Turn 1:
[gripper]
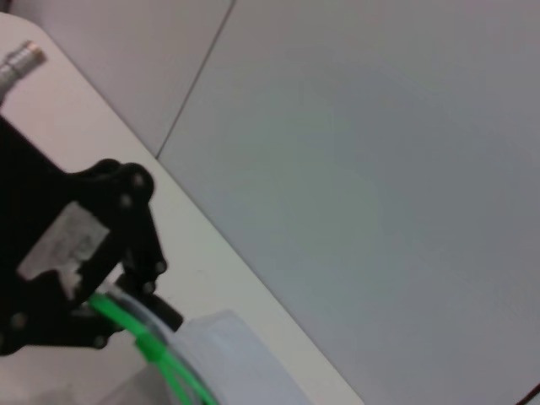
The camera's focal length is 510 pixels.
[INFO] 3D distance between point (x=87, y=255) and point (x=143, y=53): 37 centimetres
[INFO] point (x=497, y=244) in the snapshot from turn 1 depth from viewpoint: 35 centimetres
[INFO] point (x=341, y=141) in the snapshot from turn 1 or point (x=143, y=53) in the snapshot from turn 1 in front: point (x=341, y=141) in the snapshot from turn 1
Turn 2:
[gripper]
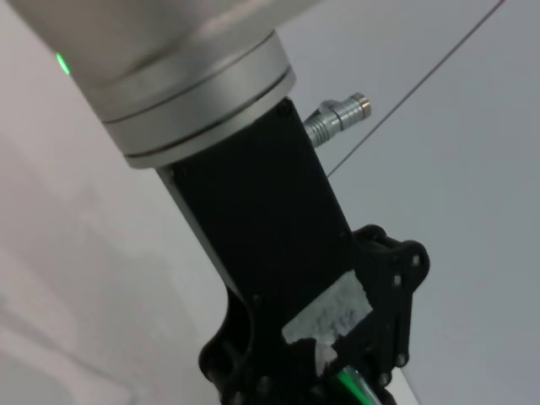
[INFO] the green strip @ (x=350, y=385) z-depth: 14 centimetres
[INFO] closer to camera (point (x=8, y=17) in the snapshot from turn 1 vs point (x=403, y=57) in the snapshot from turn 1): point (x=403, y=57) in the snapshot from turn 1
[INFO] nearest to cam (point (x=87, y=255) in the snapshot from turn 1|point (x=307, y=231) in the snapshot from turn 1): point (x=87, y=255) in the snapshot from turn 1
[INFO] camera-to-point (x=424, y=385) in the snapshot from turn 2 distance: 42 centimetres
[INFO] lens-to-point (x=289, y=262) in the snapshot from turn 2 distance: 13 centimetres
